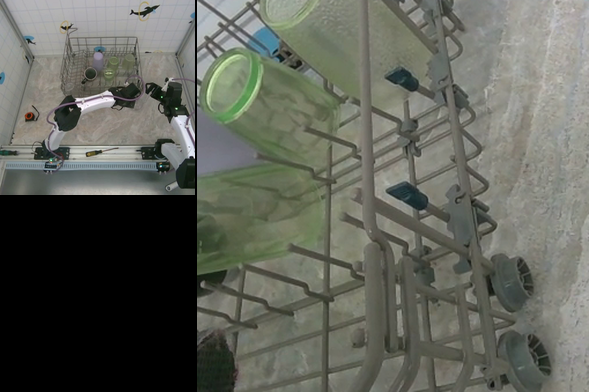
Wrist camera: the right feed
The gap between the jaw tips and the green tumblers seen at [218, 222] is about 26.7 cm.
